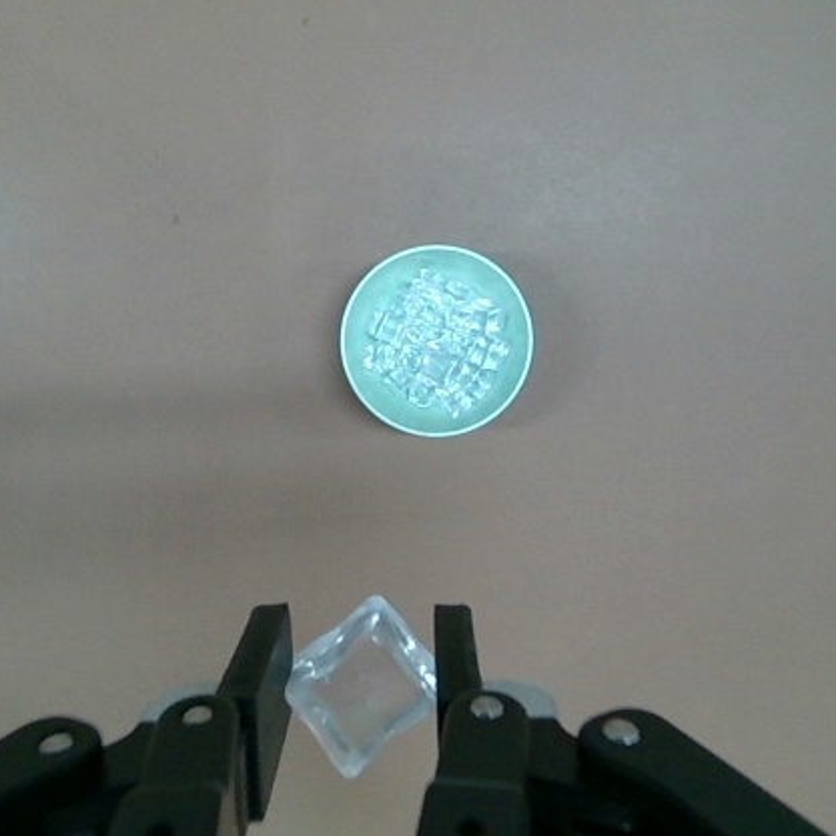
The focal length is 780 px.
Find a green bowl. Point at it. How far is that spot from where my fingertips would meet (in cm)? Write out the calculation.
Where the fingertips would meet: pixel (360, 646), depth: about 16.4 cm
Green bowl: pixel (355, 361), depth: about 56.9 cm
Forward = object depth - fingertip depth = 56.9 - 16.4 = 40.5 cm
Right of the fingertips: about -3.0 cm
Down from the fingertips: about -6.1 cm
Total distance = sqrt(forward^2 + right^2 + down^2) = sqrt(40.5^2 + (-3.0)^2 + (-6.1)^2) = 41.1 cm
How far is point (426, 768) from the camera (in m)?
0.637
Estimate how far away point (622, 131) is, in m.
0.574
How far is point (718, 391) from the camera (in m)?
0.596
